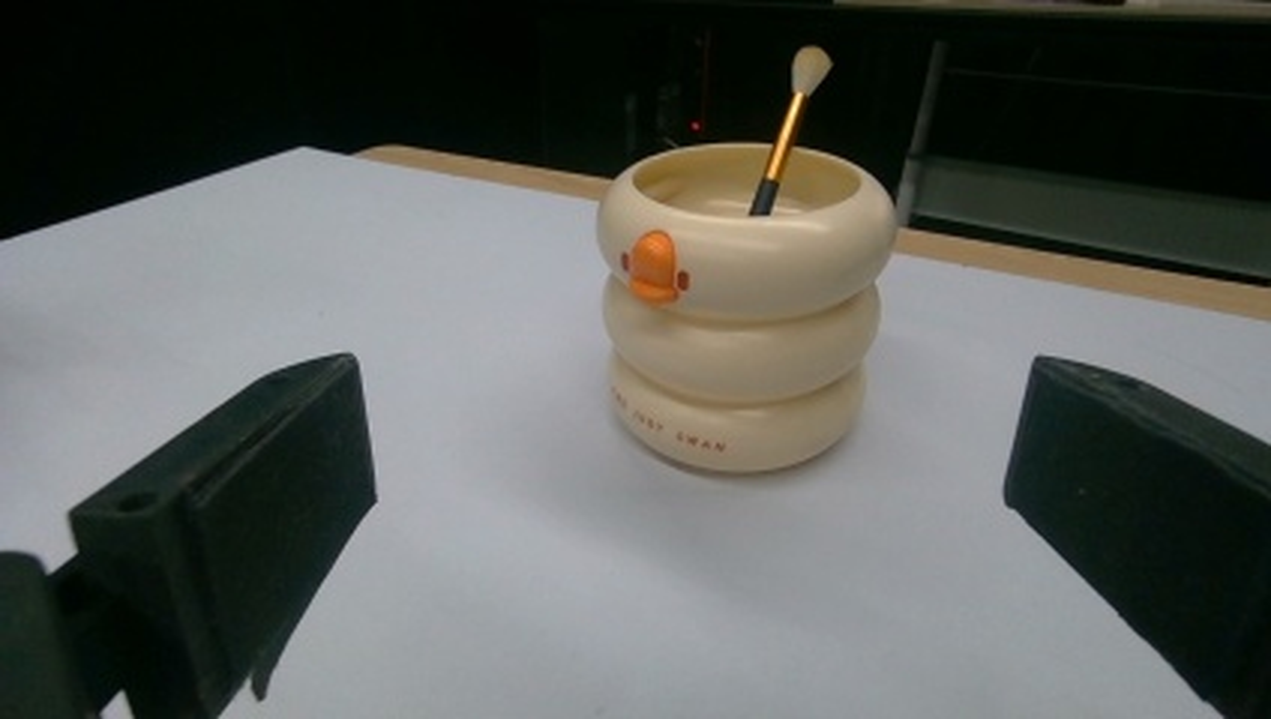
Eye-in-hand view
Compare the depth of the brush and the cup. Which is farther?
The brush.
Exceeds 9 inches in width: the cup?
Nope.
